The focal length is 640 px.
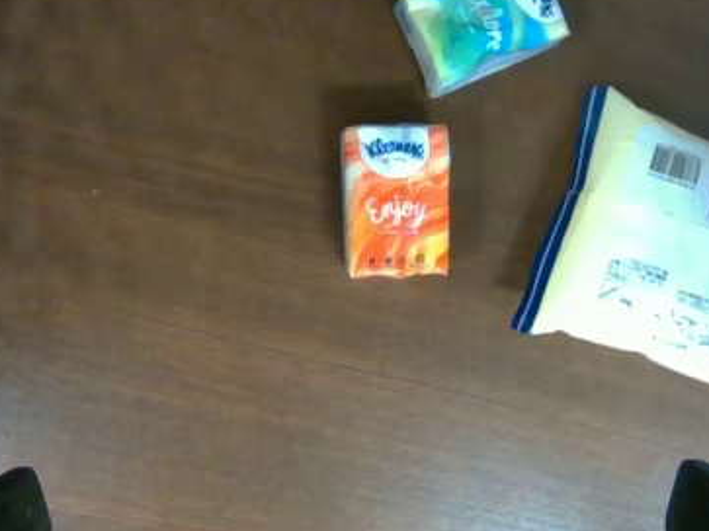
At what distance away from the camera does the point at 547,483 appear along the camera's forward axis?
36.0 cm

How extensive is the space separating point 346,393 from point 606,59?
0.762 ft

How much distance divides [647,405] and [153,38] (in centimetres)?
33.8

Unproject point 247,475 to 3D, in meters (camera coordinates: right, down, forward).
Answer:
(-0.058, 0.114, 0.342)

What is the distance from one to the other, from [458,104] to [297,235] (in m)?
0.11

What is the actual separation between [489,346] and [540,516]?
0.10m

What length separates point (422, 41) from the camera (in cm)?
31.3

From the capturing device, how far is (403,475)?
1.151ft

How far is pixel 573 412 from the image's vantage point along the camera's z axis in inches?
14.11

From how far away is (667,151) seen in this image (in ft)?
1.06

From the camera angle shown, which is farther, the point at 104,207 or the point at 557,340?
the point at 557,340

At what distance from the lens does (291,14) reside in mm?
330

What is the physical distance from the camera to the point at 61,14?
31.9 centimetres

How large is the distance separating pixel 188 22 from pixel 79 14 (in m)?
0.05

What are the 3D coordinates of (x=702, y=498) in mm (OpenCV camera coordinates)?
(48, 32, 86)

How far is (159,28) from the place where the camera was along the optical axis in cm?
32.4

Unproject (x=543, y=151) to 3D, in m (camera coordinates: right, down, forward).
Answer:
(0.104, -0.063, 0.347)

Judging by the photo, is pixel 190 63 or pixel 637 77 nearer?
pixel 190 63

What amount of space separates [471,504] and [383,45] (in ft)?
0.84

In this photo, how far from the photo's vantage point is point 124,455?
0.34m
